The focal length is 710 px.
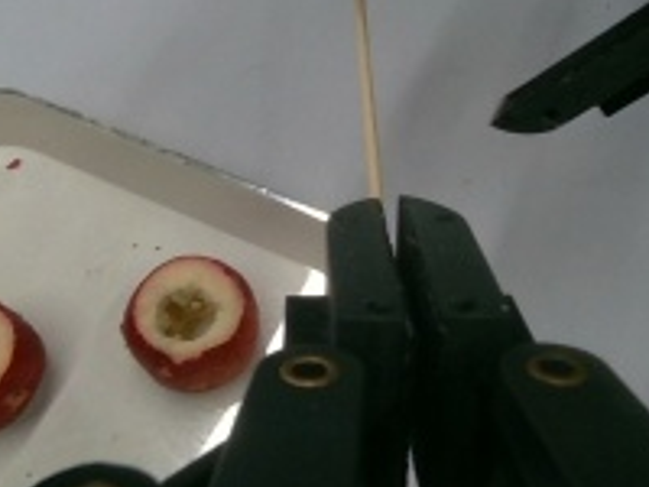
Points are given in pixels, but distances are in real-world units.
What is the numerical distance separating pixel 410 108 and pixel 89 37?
108 millimetres

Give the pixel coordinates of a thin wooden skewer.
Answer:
(368, 73)

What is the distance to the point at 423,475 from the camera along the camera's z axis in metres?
0.081

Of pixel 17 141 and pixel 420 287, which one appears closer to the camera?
pixel 420 287

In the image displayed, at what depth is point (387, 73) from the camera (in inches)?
8.61

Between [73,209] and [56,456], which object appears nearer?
[56,456]

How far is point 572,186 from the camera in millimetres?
198

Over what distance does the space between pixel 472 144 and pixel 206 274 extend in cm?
9.0

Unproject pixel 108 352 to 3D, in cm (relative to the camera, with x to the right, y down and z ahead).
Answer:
(-5.4, 2.7, 17.5)

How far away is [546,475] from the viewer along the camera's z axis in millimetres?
60

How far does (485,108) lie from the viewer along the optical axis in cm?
21.2

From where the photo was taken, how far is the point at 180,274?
0.162 meters

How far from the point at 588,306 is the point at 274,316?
0.081 m

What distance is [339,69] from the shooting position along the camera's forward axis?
21.9cm

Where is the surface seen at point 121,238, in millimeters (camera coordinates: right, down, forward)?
(-55, -1, 190)

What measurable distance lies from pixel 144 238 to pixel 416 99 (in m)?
0.091

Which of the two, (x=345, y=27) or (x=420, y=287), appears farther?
(x=345, y=27)

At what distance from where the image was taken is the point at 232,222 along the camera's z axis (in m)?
0.187
